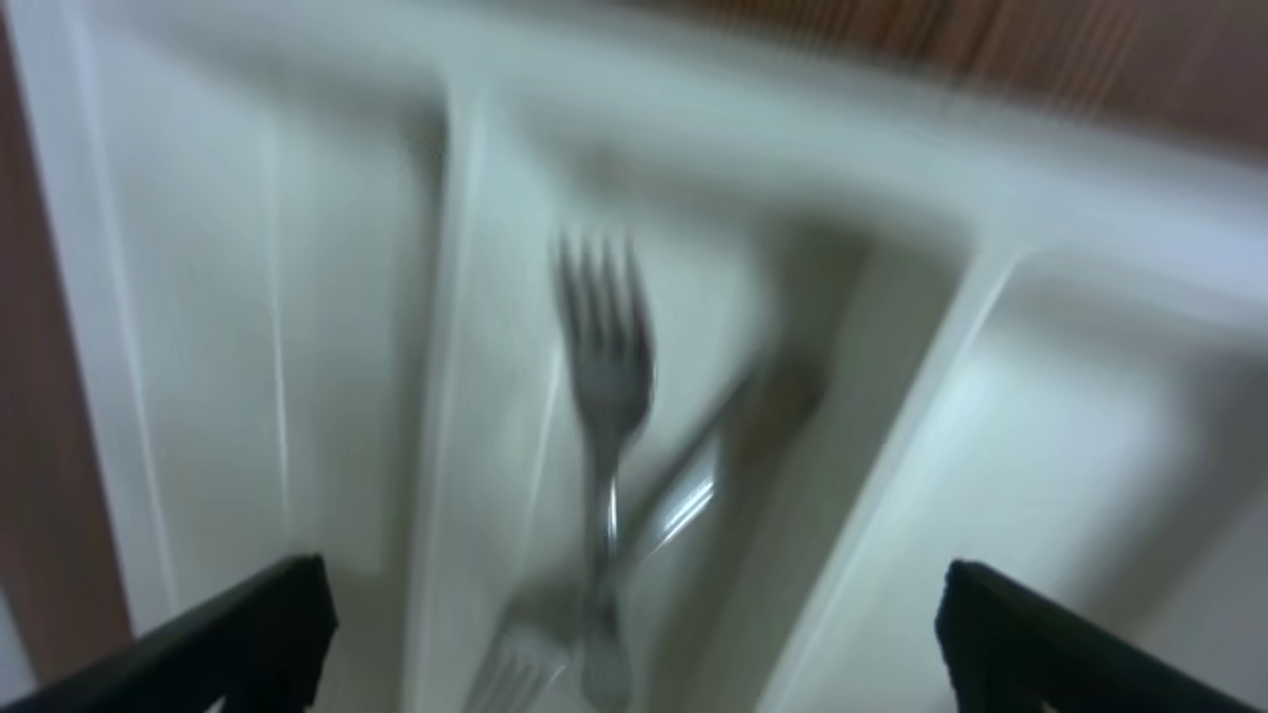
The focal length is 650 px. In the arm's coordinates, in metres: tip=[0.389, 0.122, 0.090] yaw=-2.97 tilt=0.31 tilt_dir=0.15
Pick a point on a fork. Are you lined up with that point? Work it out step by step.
Fork: at (601, 298)
Spot straight below the gripper: (736, 344)
Offset right in the picture ≈ -0.040 m
Offset up in the picture ≈ 0.010 m
Picture right, in the arm's axes = (cos(yaw), sin(yaw)) = (cos(-2.97), sin(-2.97)) = (-0.985, -0.171)
Picture up, in the arm's axes = (-sin(yaw), cos(yaw)) = (0.171, -0.985)
Move = offset right · picture right + offset up · picture up = -0.040 · (-0.985, -0.171) + 0.010 · (0.171, -0.985) = (0.041, -0.003) m
Target = tip + move = (0.389, 0.122) + (0.041, -0.003) = (0.430, 0.119) m
Length of the move = √(0.041² + (-0.003)²) = 0.041 m
Lined up (within 0.02 m)? 0.041 ≥ 0.02, so no
